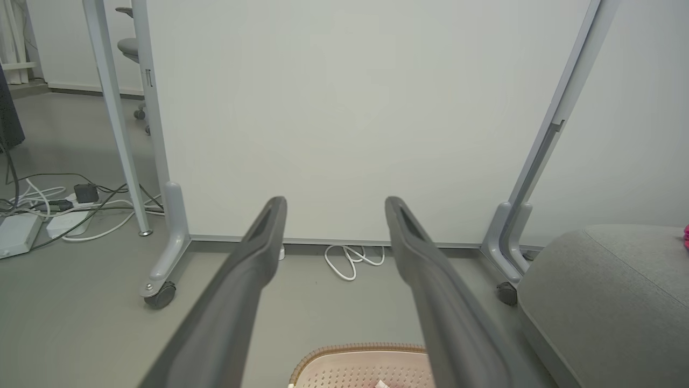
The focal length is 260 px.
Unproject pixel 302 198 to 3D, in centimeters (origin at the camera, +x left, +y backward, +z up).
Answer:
(11.7, -73.3, -3.5)

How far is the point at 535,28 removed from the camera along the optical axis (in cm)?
59.1

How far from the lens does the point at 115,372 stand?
48.1 centimetres

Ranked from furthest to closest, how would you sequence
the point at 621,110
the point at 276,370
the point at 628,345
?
the point at 621,110
the point at 276,370
the point at 628,345

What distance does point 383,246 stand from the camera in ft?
2.751

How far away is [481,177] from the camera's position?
0.762 m

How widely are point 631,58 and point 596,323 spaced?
67.2 centimetres

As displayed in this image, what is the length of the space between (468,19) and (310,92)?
387 millimetres

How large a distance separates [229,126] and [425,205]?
1.897 feet

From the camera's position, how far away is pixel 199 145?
2.093ft

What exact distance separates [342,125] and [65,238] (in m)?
0.926

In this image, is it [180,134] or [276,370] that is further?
[180,134]

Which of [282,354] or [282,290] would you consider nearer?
[282,354]

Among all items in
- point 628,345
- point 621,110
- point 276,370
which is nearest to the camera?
point 628,345

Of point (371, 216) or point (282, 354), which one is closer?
point (282, 354)

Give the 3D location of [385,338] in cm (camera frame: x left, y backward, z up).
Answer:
(-9.7, -62.2, -36.5)

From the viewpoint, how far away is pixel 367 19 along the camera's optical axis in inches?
21.75

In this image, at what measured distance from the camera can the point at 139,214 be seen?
0.816 m

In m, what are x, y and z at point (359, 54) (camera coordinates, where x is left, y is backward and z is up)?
(-0.034, -0.583, 0.292)

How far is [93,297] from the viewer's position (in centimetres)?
61.3

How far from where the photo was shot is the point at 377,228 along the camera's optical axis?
808mm

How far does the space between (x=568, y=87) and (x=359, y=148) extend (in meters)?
0.573

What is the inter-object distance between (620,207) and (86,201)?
1882 mm
